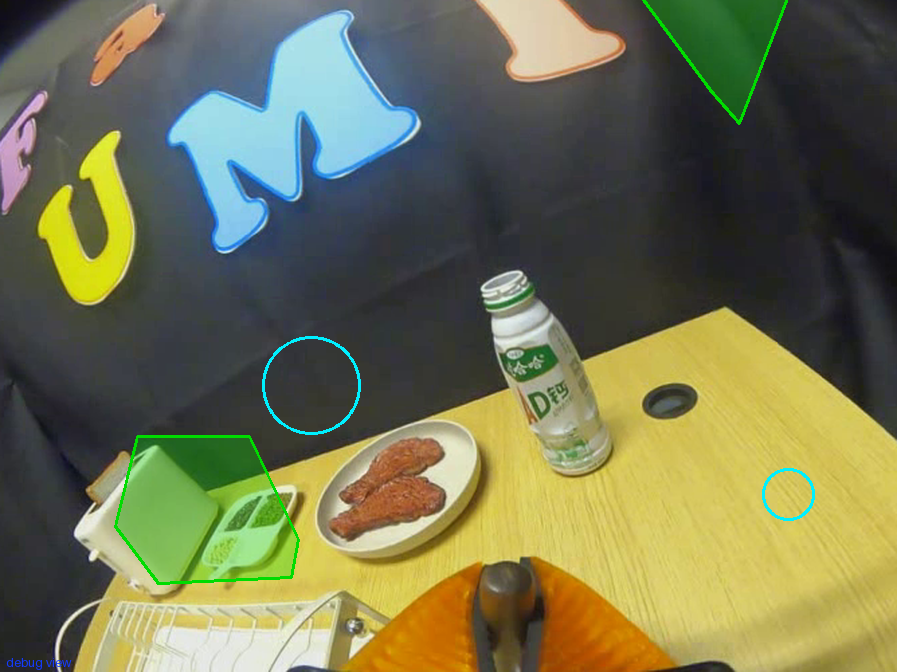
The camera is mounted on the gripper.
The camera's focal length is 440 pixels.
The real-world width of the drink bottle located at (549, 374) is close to 55 mm.
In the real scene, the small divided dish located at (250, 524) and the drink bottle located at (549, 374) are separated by 475 mm, point to point.
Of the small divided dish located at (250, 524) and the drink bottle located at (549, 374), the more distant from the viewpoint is the small divided dish.
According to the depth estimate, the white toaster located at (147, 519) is 421 mm from the camera.
